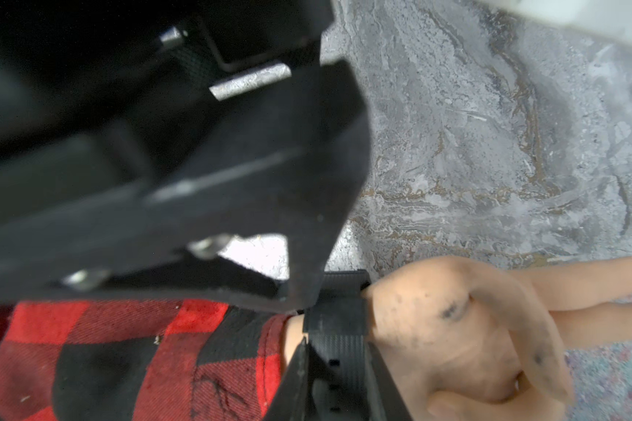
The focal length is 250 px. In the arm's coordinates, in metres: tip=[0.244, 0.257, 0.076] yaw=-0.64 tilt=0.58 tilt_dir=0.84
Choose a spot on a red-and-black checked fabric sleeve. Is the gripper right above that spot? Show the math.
Red-and-black checked fabric sleeve: pixel (137, 370)
Where the gripper would land: (339, 356)
Gap right in the picture ≈ -0.106 m
Gap up in the picture ≈ -0.024 m
Picture right, in the arm's axes = (cos(yaw), sin(yaw)) = (cos(-0.64), sin(-0.64)) = (0.802, -0.597)
Picture up, in the arm's axes = (-sin(yaw), cos(yaw)) = (0.597, 0.802)
Move = gap right × picture right + gap up × picture up = -0.106 × (0.802, -0.597) + (-0.024) × (0.597, 0.802) = (-0.099, 0.044) m
Goal = tip + move = (0.244, 0.257) + (-0.099, 0.044) = (0.145, 0.301) m
Distance to move = √((-0.099)² + 0.044²) = 0.108 m
Lined up (within 0.02 m)? 0.108 ≥ 0.02, so no
